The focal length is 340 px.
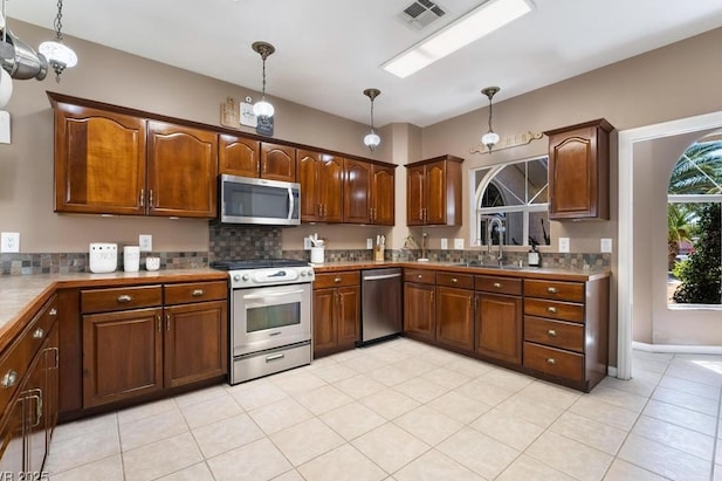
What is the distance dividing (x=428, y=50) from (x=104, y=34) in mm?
2546

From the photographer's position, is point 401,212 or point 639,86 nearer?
point 639,86

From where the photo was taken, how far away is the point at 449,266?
354 cm

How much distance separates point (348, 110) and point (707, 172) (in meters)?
4.27

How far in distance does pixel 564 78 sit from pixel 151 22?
3.60m

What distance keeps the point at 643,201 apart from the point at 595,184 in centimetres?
148

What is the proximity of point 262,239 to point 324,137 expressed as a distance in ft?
4.94

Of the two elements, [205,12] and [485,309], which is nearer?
[205,12]

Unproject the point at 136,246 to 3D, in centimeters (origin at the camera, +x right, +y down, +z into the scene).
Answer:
(-186, 5, 275)

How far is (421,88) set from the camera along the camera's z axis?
11.5 ft

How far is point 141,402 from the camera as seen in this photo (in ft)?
7.78

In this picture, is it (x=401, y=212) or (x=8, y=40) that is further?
(x=401, y=212)

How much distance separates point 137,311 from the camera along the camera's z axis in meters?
2.29

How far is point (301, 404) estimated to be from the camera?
239cm

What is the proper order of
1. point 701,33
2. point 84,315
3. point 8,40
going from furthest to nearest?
point 701,33 > point 84,315 > point 8,40

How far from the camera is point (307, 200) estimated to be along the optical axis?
3.57 metres

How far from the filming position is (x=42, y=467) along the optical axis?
1632mm

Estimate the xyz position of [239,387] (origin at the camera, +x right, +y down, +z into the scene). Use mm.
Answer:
(-969, 1172, 2652)

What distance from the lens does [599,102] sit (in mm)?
3085

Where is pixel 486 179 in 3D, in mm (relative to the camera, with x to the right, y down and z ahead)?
(1515, -736, 4094)

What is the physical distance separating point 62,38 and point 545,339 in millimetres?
4477

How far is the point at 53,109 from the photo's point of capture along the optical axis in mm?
2413

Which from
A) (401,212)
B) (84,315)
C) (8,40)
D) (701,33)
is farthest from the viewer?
(401,212)
